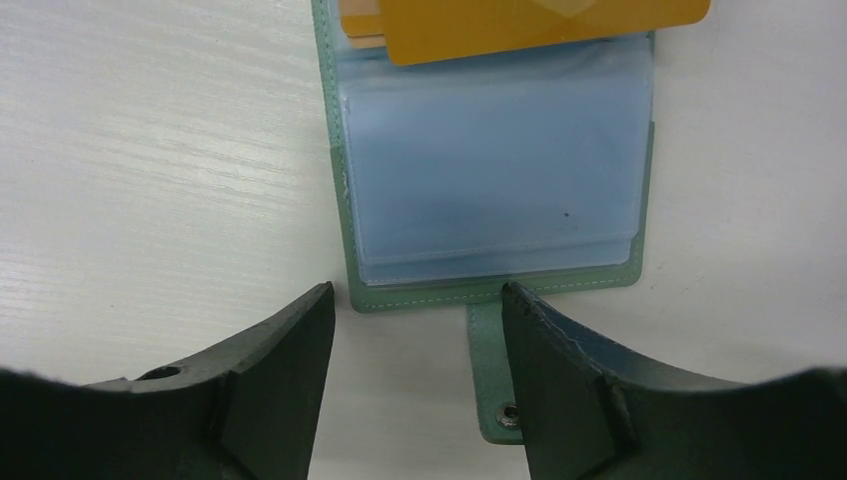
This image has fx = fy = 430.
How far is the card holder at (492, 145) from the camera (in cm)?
13.4
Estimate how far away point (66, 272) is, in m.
0.145
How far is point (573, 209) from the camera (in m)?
0.140
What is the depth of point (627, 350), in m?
0.088
